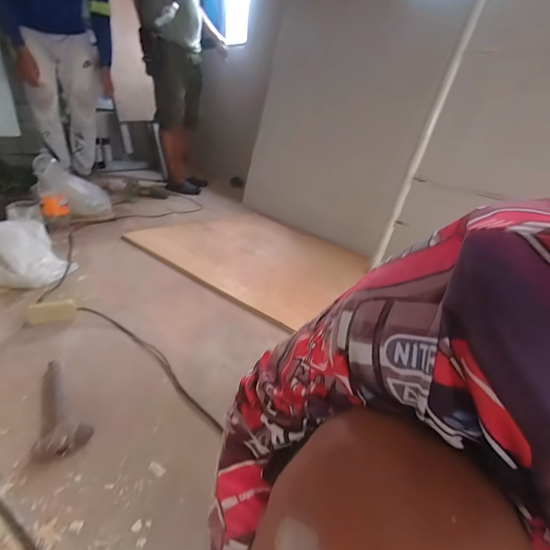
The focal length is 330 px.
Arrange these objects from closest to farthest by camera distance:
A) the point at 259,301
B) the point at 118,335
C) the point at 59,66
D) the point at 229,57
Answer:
the point at 118,335, the point at 259,301, the point at 59,66, the point at 229,57

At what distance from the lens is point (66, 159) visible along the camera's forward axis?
78.97 inches

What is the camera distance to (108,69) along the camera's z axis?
1960 millimetres

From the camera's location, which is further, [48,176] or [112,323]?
[48,176]

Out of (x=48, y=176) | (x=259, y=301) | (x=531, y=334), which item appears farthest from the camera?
(x=48, y=176)

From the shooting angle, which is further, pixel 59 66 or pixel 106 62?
pixel 106 62

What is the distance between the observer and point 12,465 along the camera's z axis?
58.1 centimetres

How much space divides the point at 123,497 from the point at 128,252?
99.5 centimetres

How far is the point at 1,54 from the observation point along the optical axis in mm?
1864

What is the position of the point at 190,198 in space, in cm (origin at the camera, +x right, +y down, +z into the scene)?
(-55.0, -49.9, 215.1)

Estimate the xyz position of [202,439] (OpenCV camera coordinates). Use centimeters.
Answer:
(-14.6, 32.9, 65.4)

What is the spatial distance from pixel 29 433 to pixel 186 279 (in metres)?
0.662

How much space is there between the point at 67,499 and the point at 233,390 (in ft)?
1.188

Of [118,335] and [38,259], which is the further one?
[38,259]

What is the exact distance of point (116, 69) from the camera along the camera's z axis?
2.008 m

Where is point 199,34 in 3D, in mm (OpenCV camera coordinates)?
(-447, -1416, 1960)

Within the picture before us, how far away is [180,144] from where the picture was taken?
2289 millimetres

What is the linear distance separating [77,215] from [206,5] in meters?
1.555

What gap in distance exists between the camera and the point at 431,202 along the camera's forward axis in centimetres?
127.7

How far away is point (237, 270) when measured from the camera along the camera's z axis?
1.291m

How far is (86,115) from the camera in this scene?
190.6cm

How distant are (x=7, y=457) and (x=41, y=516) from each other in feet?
0.484

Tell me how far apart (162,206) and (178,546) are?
1.691m
